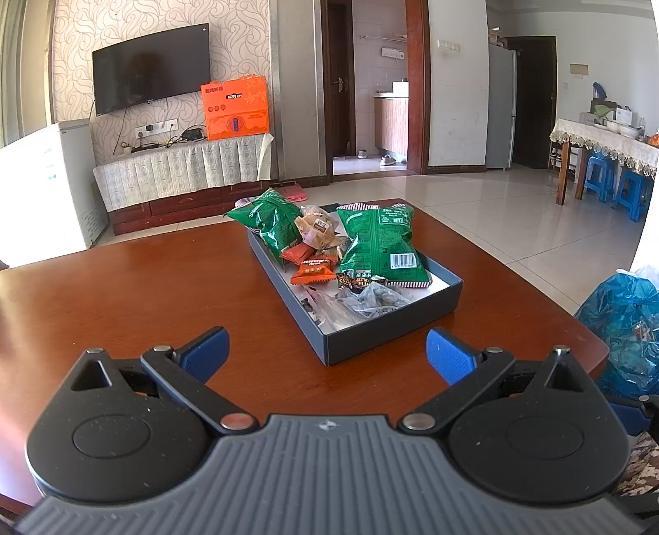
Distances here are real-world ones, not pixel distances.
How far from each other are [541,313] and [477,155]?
3.19 m

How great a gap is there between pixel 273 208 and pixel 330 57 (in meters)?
3.60

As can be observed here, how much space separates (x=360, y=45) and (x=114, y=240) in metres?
3.42

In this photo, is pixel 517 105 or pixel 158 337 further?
pixel 517 105

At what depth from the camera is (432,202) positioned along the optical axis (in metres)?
2.08

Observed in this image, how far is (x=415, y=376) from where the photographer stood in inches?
10.17

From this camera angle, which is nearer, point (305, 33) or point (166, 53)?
point (166, 53)

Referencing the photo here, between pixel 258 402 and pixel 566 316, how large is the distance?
36.8 centimetres

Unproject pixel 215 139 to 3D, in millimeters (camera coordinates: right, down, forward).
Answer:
(-722, -738, 1738)

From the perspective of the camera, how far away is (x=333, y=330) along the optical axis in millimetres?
304

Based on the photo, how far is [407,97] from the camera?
9.486 feet

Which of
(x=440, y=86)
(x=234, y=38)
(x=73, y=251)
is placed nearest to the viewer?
(x=73, y=251)

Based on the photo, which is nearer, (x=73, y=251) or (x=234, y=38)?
(x=73, y=251)

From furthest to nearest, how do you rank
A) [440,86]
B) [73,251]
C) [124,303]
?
[440,86]
[73,251]
[124,303]

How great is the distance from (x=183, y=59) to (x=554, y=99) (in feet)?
15.15

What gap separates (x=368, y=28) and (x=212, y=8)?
223.9cm

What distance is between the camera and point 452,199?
7.105 feet

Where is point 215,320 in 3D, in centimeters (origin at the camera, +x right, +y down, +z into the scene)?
(-13.2, 7.3, 33.3)

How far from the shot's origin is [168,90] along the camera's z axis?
1726 millimetres

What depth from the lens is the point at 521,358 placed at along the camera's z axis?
25.7cm

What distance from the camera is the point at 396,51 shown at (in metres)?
3.29

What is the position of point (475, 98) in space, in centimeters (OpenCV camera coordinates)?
(151.2, -165.0, 263.9)

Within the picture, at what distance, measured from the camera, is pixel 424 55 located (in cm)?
225.1
